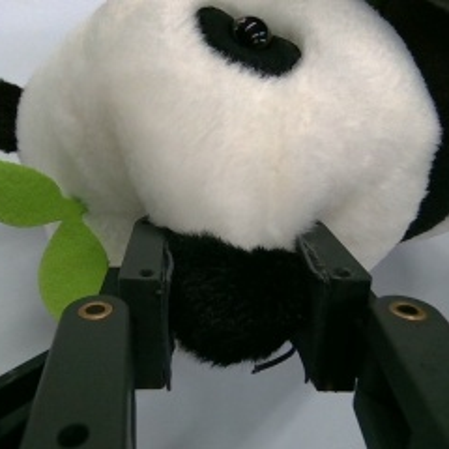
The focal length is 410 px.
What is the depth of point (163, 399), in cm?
14.6
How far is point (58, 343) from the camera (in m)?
0.06
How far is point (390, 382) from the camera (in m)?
0.06
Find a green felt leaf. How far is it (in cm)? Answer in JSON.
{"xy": [73, 266], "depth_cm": 11.5}
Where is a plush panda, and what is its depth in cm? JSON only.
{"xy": [244, 118], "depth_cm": 10.4}
